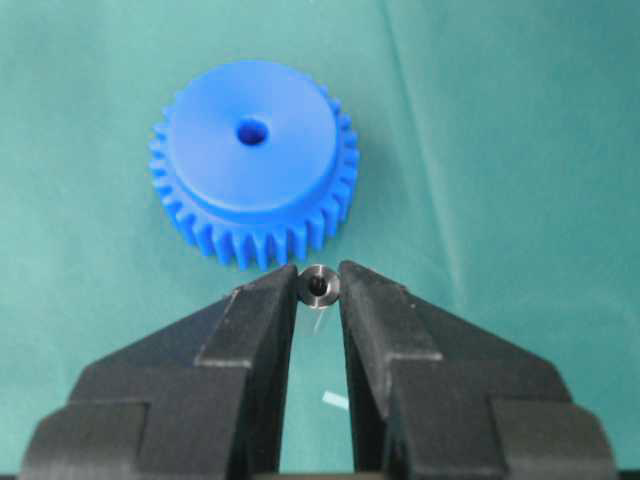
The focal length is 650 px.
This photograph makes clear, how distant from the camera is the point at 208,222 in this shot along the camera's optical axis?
25.7 centimetres

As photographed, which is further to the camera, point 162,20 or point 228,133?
point 162,20

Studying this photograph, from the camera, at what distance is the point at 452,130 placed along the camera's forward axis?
314 millimetres

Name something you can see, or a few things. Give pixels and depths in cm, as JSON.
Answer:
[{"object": "shaft", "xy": [320, 286], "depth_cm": 16.7}]

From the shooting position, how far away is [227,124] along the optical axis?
0.854 ft

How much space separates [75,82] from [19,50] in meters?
0.034

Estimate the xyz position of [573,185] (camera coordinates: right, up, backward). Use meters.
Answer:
(0.120, 0.030, -0.302)

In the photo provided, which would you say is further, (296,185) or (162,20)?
(162,20)

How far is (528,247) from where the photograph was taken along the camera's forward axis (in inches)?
11.40

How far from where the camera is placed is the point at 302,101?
265 mm

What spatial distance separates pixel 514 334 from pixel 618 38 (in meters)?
0.172

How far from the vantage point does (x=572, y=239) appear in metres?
0.292

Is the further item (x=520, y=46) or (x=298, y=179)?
(x=520, y=46)

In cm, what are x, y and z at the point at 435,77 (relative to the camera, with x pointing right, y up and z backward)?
(6.0, 8.6, -32.4)

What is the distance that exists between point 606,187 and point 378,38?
0.436ft

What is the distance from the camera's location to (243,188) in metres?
0.251

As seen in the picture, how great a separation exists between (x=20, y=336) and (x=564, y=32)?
0.981ft

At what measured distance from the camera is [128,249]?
0.288 meters
